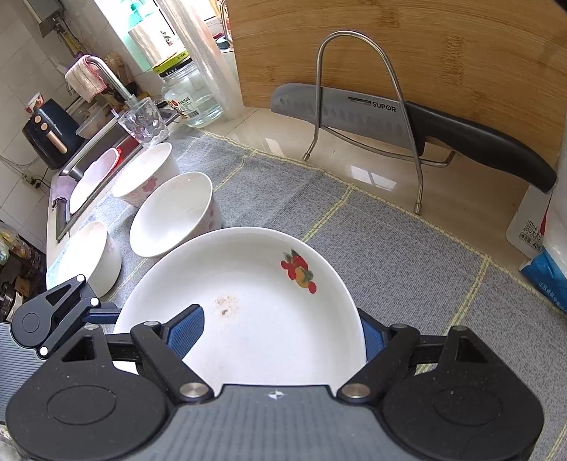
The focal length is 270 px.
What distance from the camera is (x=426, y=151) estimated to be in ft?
0.857

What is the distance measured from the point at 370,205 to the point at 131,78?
1.078 m

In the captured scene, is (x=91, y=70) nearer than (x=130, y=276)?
No

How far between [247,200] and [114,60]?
0.944 metres

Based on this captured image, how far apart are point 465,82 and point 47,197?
6.995 feet

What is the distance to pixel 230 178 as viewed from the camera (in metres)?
0.346

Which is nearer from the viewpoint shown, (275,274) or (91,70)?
(275,274)

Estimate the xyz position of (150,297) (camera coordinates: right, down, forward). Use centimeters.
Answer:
(-9.0, 4.4, 16.6)

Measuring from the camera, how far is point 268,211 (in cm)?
28.6

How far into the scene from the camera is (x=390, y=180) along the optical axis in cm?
25.5

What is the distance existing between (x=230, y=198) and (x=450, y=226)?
0.240m

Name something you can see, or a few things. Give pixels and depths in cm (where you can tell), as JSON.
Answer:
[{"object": "sink", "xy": [86, 171]}, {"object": "mat", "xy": [396, 274], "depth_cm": 20.1}]

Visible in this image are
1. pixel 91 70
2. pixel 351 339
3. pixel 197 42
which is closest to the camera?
pixel 351 339

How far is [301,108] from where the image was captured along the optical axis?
0.273m

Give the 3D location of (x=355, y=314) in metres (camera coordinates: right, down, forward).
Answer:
(0.031, 0.035, 0.110)

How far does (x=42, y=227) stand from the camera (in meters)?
1.418

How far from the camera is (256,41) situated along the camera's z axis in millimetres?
259

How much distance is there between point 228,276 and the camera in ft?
0.567
